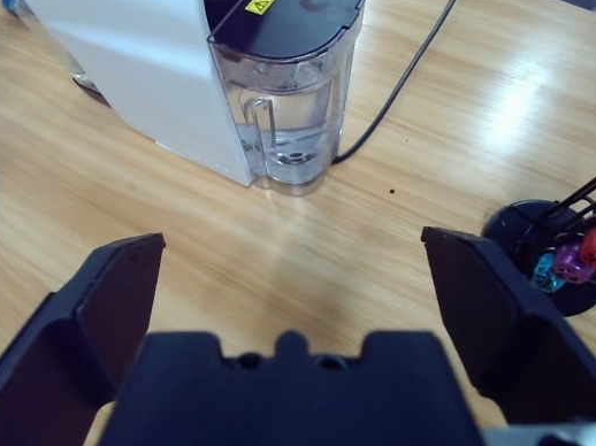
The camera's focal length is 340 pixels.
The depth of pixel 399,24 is 444 mm.
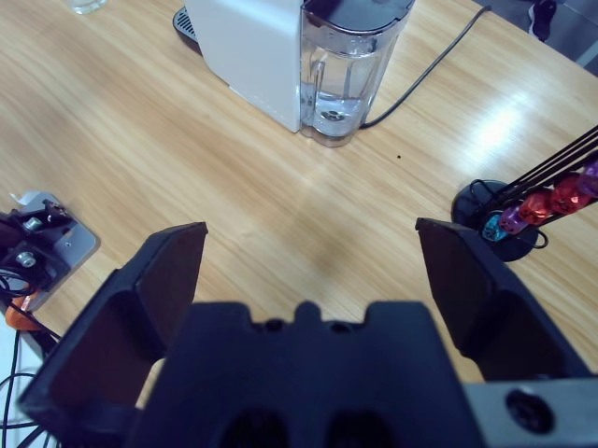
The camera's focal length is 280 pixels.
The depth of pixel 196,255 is 109 mm.
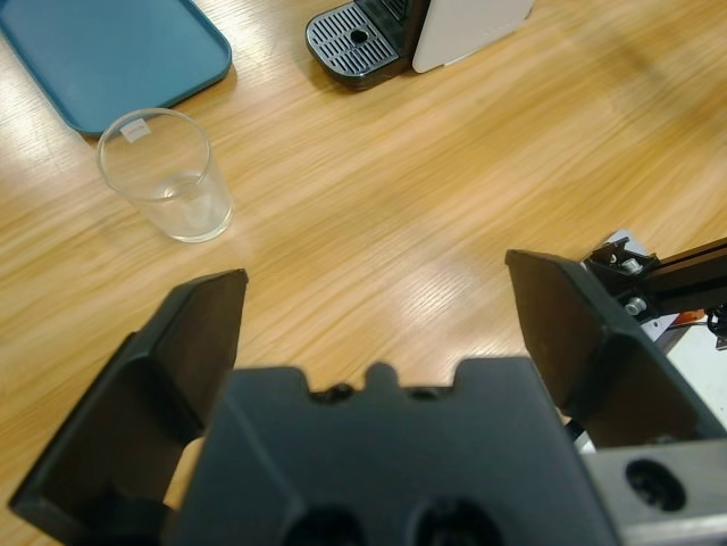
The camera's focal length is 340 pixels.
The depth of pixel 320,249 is 320 mm.
